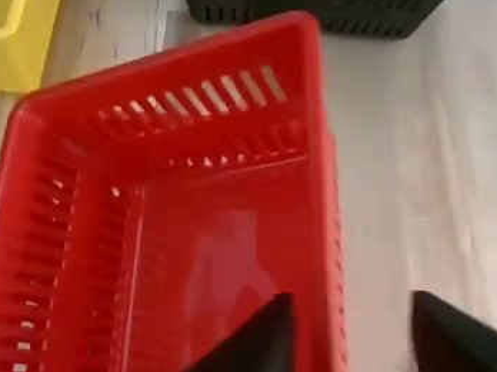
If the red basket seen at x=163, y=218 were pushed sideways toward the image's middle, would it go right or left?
right
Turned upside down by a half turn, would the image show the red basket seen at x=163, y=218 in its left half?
no
